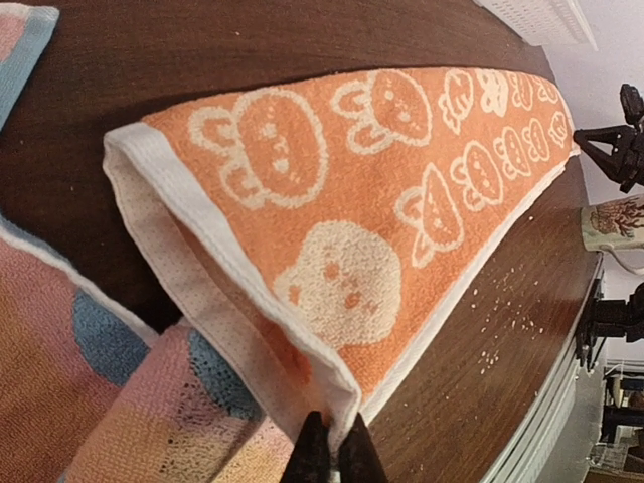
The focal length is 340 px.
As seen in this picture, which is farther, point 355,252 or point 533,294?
point 533,294

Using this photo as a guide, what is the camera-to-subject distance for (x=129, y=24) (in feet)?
0.320

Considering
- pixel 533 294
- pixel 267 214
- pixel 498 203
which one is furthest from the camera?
pixel 533 294

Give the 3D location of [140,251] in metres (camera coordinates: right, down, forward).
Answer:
(-0.064, 0.000, 0.101)

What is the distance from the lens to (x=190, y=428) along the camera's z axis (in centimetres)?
8.0

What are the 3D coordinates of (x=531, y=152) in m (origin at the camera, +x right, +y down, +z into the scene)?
(0.197, -0.097, 0.282)

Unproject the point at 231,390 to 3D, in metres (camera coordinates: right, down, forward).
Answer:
(-0.029, 0.041, 0.091)

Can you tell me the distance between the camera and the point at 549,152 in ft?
1.020

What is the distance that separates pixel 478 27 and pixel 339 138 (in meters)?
0.279

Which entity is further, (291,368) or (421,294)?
(421,294)

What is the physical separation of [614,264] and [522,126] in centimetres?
53.7

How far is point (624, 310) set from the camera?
1.278ft

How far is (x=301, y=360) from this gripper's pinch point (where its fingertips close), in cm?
2.3

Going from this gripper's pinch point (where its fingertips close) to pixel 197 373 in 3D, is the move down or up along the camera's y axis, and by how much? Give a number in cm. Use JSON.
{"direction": "up", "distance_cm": 1.8}

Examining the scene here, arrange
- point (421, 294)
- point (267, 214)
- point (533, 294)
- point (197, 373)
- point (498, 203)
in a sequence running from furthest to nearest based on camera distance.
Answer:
point (533, 294)
point (498, 203)
point (421, 294)
point (267, 214)
point (197, 373)

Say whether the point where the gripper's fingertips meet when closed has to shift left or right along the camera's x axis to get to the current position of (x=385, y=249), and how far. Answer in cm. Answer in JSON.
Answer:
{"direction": "right", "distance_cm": 2.3}

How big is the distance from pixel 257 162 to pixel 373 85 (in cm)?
8.5

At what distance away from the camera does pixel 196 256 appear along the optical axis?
0.334 feet

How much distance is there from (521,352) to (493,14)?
15.60 inches

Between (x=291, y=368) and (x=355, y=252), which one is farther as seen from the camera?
(x=355, y=252)

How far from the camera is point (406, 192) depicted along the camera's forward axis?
16.3 cm

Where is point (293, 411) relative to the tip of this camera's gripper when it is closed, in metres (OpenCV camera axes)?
(-0.012, -0.005, 0.001)

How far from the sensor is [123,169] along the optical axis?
0.307 feet

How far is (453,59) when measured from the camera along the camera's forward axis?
23.6 cm

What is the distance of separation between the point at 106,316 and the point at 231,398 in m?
0.048

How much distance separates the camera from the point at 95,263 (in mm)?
92

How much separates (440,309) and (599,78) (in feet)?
2.136
